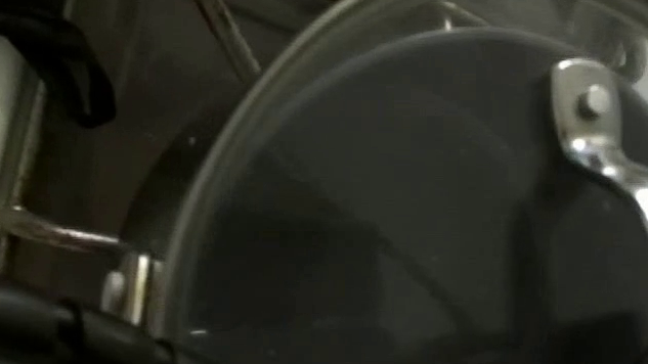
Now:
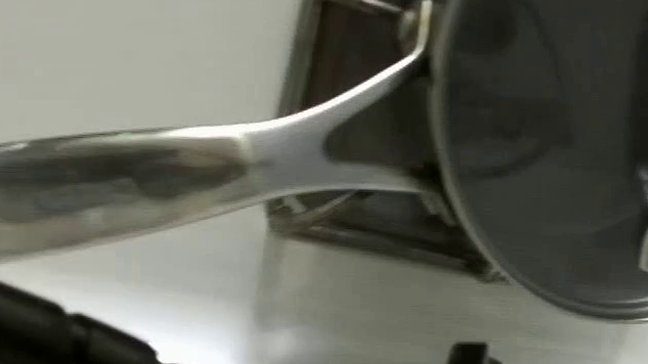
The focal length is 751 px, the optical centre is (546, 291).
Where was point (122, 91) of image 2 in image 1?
out of view
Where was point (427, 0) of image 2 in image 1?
[143, 256]
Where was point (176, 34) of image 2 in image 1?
out of view
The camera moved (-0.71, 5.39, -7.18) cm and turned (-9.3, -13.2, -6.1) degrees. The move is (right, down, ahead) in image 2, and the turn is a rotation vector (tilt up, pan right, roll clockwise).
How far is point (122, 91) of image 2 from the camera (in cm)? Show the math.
In image 1: out of view, so can't triangulate
Estimated depth: about 30.5 cm
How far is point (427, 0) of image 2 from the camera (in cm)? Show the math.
In image 1: (143, 256)
Lens distortion: small
With the camera's turn undone = (143, 256) rotated by (9.3, 13.2, 6.1) degrees = (349, 109)
Shift in y = 109 - 0 = 109 px
Pixels from centre = 109 - 291 = -182 px
Depth = (focal length * move down - pixels from centre * move ahead) / shift = (751 * 5.39 - (-182) * (-7.18)) / 109 = (4047.89 - 1306.76) / 109 = 2741.13 / 109 = 25.1 cm
